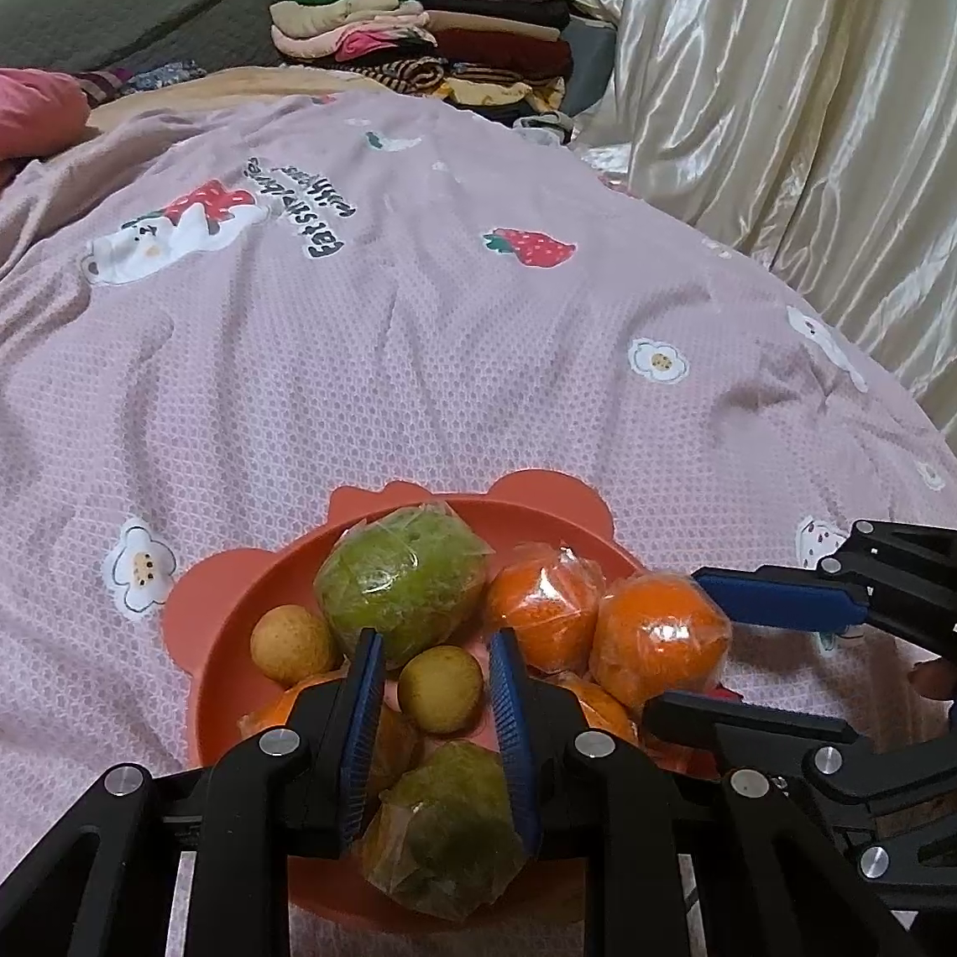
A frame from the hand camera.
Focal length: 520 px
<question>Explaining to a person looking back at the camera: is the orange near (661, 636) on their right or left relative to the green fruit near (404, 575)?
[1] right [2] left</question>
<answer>2</answer>
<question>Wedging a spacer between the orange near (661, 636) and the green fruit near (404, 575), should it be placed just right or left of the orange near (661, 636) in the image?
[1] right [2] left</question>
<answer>2</answer>
